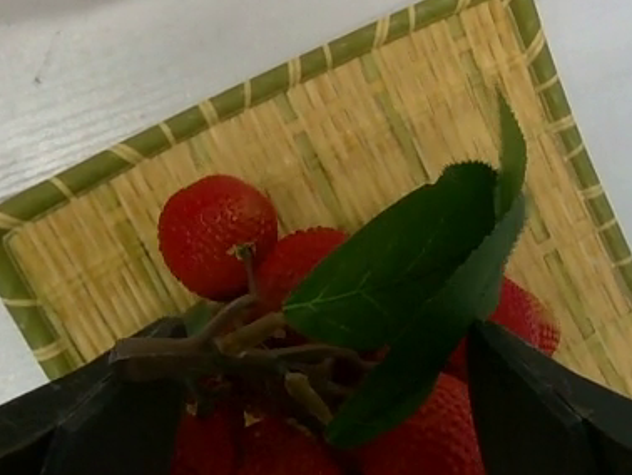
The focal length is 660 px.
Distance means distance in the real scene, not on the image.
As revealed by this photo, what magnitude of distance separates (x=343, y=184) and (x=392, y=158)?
0.02 meters

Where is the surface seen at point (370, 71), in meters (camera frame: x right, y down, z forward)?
(0.019, -0.059, 0.235)

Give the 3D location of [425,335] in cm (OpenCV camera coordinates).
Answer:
(2.2, 2.0, 13.3)

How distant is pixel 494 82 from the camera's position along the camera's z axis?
241mm

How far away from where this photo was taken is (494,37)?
0.24m

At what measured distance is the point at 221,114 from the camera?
0.23m

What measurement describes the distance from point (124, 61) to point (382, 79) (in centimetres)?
9.0

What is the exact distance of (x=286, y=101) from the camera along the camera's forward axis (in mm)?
231

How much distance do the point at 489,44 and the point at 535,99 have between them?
0.03 metres

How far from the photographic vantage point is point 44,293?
8.44 inches

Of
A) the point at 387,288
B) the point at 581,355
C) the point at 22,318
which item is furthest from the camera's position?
the point at 581,355

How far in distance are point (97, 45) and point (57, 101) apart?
23 millimetres

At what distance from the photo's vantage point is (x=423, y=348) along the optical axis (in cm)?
13.6

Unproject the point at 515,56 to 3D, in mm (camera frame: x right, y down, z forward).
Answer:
(73, -66, 239)

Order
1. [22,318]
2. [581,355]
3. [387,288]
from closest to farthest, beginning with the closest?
[387,288], [22,318], [581,355]

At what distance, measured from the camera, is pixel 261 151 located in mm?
230

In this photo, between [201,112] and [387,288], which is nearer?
[387,288]

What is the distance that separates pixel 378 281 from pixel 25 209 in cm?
12.8

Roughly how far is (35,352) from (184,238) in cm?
6.8

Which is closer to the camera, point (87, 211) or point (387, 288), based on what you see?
point (387, 288)

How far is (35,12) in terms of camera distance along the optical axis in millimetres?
220

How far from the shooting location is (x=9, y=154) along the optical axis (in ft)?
0.72
